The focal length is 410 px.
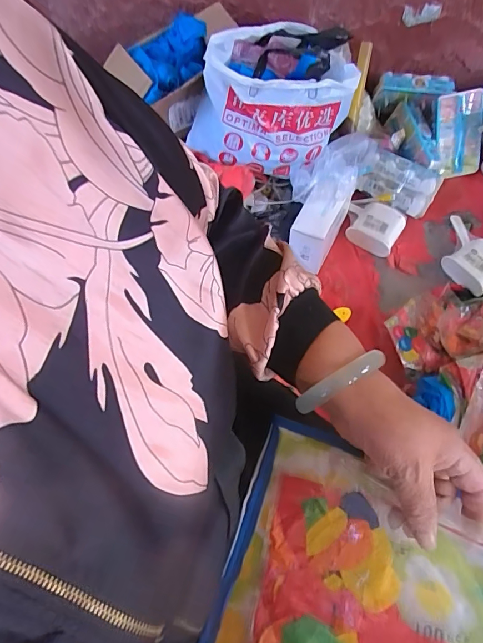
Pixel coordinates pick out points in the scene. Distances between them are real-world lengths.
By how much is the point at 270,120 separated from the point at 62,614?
72.8 cm

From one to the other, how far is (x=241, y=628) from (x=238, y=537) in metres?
0.056

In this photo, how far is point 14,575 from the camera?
169 mm

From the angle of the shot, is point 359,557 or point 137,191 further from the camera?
point 359,557

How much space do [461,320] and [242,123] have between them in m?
0.573

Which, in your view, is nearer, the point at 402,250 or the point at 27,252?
the point at 27,252

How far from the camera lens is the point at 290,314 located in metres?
0.300

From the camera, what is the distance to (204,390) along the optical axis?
9.48 inches

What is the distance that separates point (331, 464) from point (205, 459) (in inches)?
5.28

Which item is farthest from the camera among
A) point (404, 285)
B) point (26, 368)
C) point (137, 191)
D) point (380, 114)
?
point (380, 114)

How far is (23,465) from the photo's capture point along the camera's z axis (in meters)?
0.166

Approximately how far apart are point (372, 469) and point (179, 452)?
0.530 feet

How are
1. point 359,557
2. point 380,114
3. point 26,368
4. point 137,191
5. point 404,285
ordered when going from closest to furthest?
point 26,368 < point 137,191 < point 359,557 < point 404,285 < point 380,114

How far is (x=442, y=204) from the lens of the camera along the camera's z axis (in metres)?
0.934

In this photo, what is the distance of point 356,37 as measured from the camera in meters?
0.861

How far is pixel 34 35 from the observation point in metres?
0.166

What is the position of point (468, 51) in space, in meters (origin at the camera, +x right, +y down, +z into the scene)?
(0.507, -0.605, 0.857)

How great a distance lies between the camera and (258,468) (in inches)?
13.87

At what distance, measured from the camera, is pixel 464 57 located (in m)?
0.871

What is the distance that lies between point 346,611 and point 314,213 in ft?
2.127

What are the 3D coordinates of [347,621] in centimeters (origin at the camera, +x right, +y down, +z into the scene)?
(7.5, 20.8, 29.8)

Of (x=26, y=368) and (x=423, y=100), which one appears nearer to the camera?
(x=26, y=368)

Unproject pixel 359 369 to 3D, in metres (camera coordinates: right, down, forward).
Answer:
(0.084, 0.034, 0.290)
